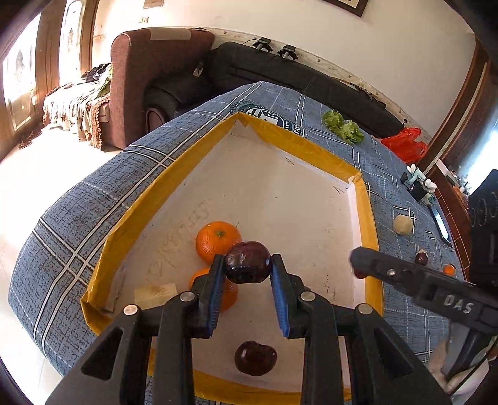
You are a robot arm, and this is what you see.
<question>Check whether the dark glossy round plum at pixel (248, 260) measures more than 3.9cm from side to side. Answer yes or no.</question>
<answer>no</answer>
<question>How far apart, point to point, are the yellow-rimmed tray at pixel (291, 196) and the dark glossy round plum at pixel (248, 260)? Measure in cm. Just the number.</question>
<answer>15.4</answer>
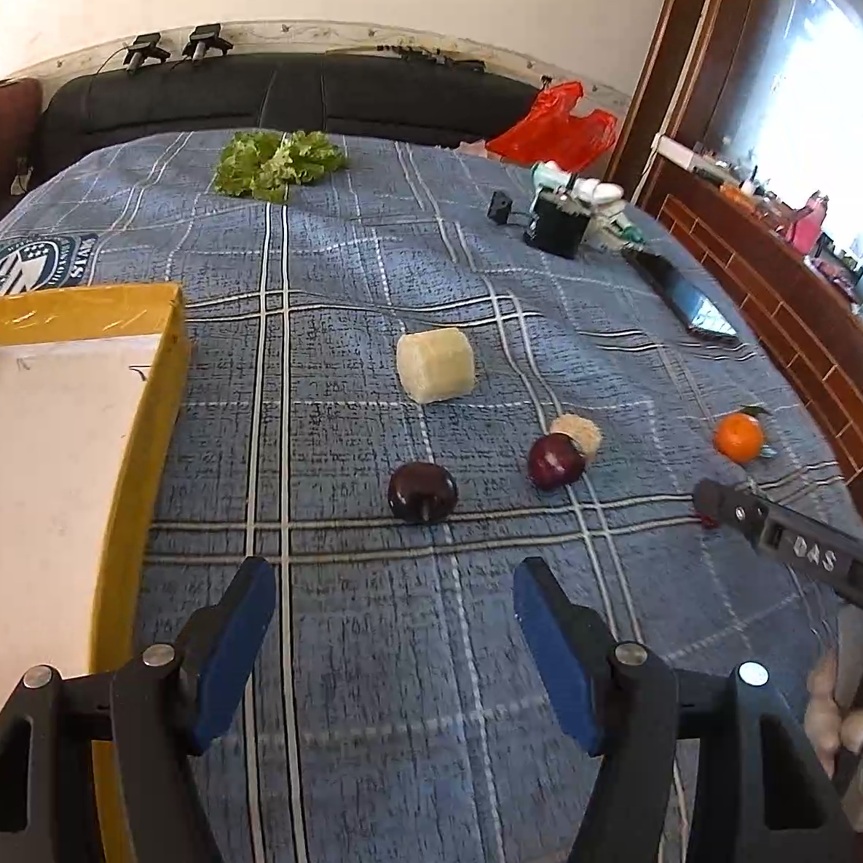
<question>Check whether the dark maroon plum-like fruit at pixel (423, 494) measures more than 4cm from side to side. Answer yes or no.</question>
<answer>no</answer>
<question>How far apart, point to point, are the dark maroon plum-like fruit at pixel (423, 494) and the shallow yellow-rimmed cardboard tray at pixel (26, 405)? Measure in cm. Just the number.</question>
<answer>22.1</answer>
